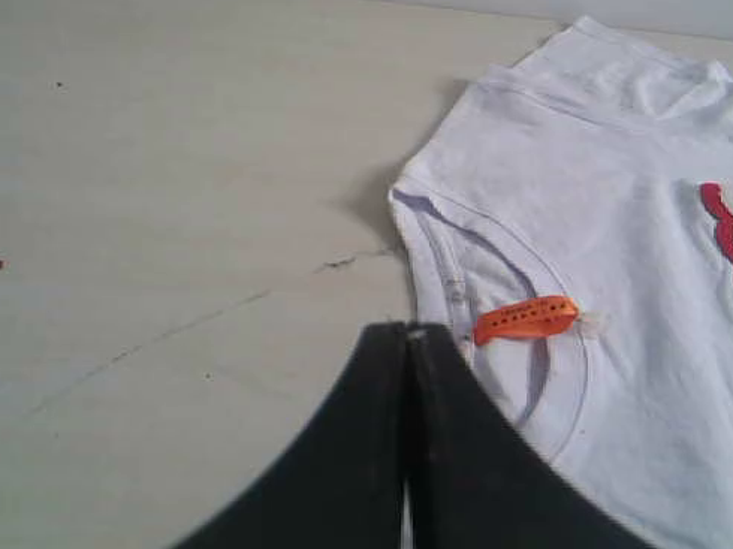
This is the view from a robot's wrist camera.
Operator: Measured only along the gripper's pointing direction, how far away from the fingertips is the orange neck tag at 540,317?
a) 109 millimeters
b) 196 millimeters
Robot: b)
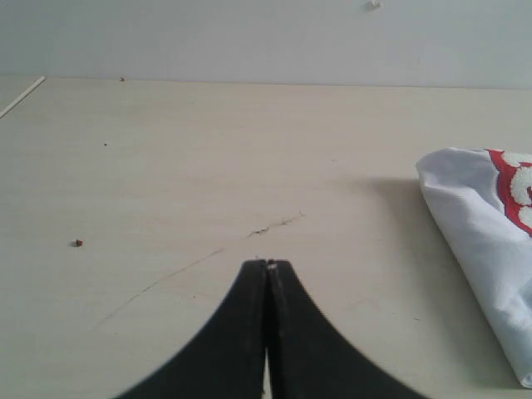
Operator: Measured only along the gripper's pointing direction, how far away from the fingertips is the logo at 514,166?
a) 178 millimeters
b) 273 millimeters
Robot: b)
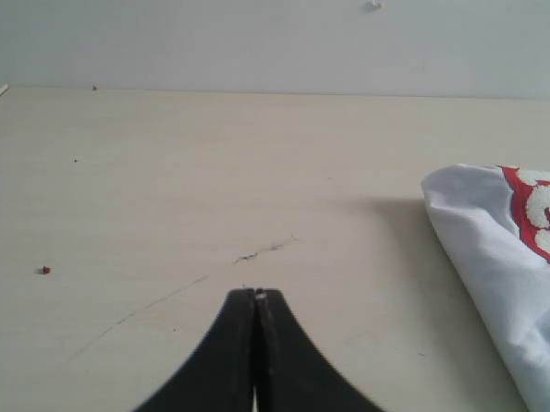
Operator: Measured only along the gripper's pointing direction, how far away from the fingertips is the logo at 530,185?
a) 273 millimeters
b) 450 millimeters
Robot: a)
